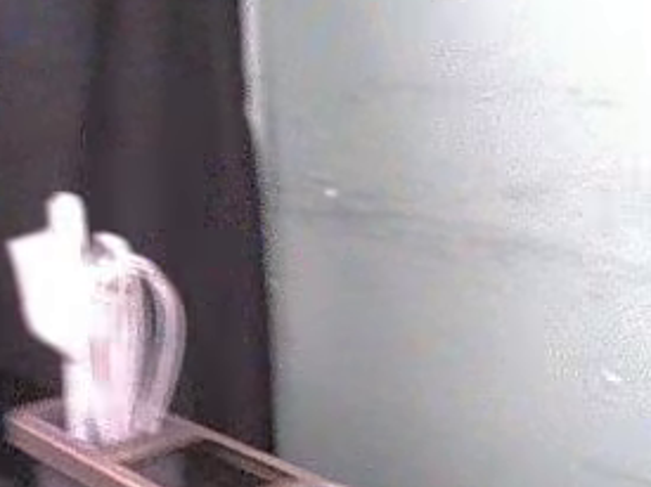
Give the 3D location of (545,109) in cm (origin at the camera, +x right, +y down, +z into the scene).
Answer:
(18.7, -11.3, 85.5)

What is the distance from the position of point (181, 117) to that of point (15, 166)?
19.0 centimetres

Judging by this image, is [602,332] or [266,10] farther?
[266,10]

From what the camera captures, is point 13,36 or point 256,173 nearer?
point 13,36

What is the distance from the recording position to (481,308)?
3.044ft

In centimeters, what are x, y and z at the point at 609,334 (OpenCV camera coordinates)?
(24.4, 8.2, 84.6)

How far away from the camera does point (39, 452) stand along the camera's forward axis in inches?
16.04

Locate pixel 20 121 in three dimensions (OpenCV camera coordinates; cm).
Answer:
(-32.1, -12.9, 96.5)

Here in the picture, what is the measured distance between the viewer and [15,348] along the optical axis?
101.7 centimetres

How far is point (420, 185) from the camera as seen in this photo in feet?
3.122

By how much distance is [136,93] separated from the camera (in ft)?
3.351

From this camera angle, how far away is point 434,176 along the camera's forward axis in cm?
94.0

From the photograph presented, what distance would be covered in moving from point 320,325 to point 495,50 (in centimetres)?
35.9

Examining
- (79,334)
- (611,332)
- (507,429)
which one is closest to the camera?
(79,334)

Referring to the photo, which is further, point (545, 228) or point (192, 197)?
point (192, 197)

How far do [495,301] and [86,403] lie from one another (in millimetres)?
572

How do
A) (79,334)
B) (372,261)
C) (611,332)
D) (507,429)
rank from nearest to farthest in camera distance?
(79,334) → (611,332) → (507,429) → (372,261)

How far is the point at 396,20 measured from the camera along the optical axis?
0.940 m

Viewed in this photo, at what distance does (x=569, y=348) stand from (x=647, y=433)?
9.9cm

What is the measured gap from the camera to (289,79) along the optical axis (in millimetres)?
1041

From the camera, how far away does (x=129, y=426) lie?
1.330ft

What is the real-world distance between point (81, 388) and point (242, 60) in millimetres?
691

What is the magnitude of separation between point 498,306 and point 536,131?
0.167m
